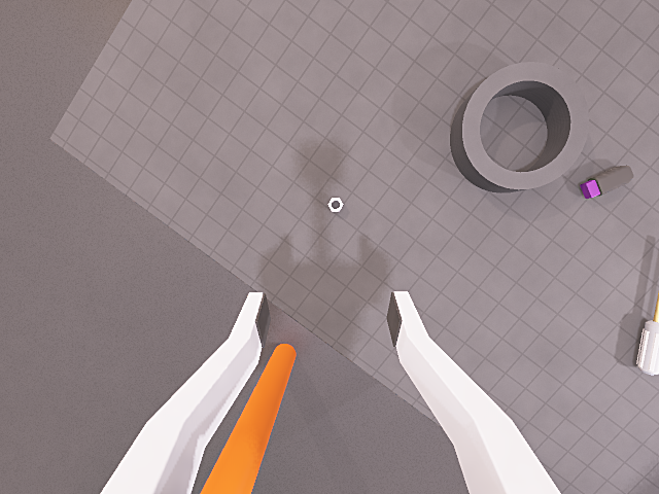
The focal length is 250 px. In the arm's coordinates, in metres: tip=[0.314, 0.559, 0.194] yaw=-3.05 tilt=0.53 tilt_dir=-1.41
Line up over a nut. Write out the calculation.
Nut: at (332, 201)
Where the gripper would land: (333, 268)
Error right in the image: about -0.001 m
Error up in the image: about 0.067 m
Image right, in the arm's axes = (cos(yaw), sin(yaw)) = (cos(-3.05), sin(-3.05)) = (-0.996, -0.091)
Image up, in the arm's axes = (-sin(yaw), cos(yaw)) = (0.091, -0.996)
Move = error right * image right + error up * image up = -0.001 * (-0.996, -0.091) + 0.067 * (0.091, -0.996) = (0.007, -0.067) m
Target = tip + move = (0.314, 0.559) + (0.007, -0.067) = (0.321, 0.492) m
Distance to move = sqrt(0.007^2 + (-0.067)^2) = 0.067 m
Already lined up (within 0.02 m)? 0.067 >= 0.02, so no
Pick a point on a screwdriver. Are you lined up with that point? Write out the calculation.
Screwdriver: at (650, 345)
Where the gripper would land: (333, 268)
Error right in the image: about 0.305 m
Error up in the image: about -0.073 m
Image right, in the arm's axes = (cos(yaw), sin(yaw)) = (cos(-3.05), sin(-3.05)) = (-0.996, -0.091)
Image up, in the arm's axes = (-sin(yaw), cos(yaw)) = (0.091, -0.996)
Move = error right * image right + error up * image up = 0.305 * (-0.996, -0.091) + (-0.073) * (0.091, -0.996) = (-0.310, 0.045) m
Target = tip + move = (0.314, 0.559) + (-0.310, 0.045) = (0.004, 0.604) m
Distance to move = sqrt((-0.310)^2 + 0.045^2) = 0.313 m
Lined up (within 0.02 m)? 0.313 >= 0.02, so no
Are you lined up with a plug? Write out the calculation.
Plug: at (607, 181)
Where the gripper would land: (333, 268)
Error right in the image: about 0.252 m
Error up in the image: about 0.082 m
Image right, in the arm's axes = (cos(yaw), sin(yaw)) = (cos(-3.05), sin(-3.05)) = (-0.996, -0.091)
Image up, in the arm's axes = (-sin(yaw), cos(yaw)) = (0.091, -0.996)
Move = error right * image right + error up * image up = 0.252 * (-0.996, -0.091) + 0.082 * (0.091, -0.996) = (-0.244, -0.105) m
Target = tip + move = (0.314, 0.559) + (-0.244, -0.105) = (0.070, 0.454) m
Distance to move = sqrt((-0.244)^2 + (-0.105)^2) = 0.266 m
Lined up (within 0.02 m)? 0.266 >= 0.02, so no
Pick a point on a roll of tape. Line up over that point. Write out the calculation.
Roll of tape: at (556, 113)
Where the gripper would land: (333, 268)
Error right in the image: about 0.201 m
Error up in the image: about 0.142 m
Image right, in the arm's axes = (cos(yaw), sin(yaw)) = (cos(-3.05), sin(-3.05)) = (-0.996, -0.091)
Image up, in the arm's axes = (-sin(yaw), cos(yaw)) = (0.091, -0.996)
Move = error right * image right + error up * image up = 0.201 * (-0.996, -0.091) + 0.142 * (0.091, -0.996) = (-0.187, -0.160) m
Target = tip + move = (0.314, 0.559) + (-0.187, -0.160) = (0.127, 0.399) m
Distance to move = sqrt((-0.187)^2 + (-0.160)^2) = 0.246 m
Already lined up (within 0.02 m)? 0.246 >= 0.02, so no
